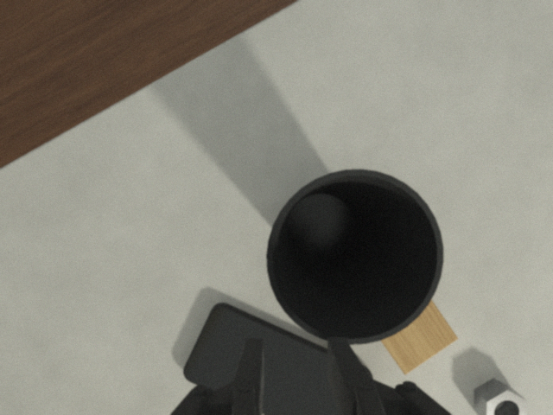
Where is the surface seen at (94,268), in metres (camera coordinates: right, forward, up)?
(-0.144, 0.267, -0.048)

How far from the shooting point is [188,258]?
26.8 centimetres

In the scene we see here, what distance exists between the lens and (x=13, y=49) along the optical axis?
3.315 ft

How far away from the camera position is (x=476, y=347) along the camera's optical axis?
0.279 meters

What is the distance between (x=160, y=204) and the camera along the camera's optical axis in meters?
0.265

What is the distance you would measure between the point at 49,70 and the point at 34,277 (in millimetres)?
1013

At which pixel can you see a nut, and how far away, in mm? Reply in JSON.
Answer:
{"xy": [495, 395], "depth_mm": 266}

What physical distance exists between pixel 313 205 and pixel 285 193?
0.024 metres

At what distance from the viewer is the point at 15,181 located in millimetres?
261

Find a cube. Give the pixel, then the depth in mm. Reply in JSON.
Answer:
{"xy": [420, 339], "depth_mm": 231}

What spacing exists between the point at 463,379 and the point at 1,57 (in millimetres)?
1360

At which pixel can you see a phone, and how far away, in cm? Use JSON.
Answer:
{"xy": [283, 362], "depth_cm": 26.8}

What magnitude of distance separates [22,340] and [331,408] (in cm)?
25.5

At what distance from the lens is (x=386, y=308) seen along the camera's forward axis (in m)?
0.177

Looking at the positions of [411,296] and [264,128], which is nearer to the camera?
[411,296]

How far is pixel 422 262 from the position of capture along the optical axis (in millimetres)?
170

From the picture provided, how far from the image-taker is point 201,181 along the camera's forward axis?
0.264 metres

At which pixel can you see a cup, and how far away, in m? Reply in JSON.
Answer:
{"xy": [354, 256], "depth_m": 0.246}

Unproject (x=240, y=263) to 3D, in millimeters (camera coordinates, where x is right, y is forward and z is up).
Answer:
(-29, 270, -45)

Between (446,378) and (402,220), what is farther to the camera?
(446,378)
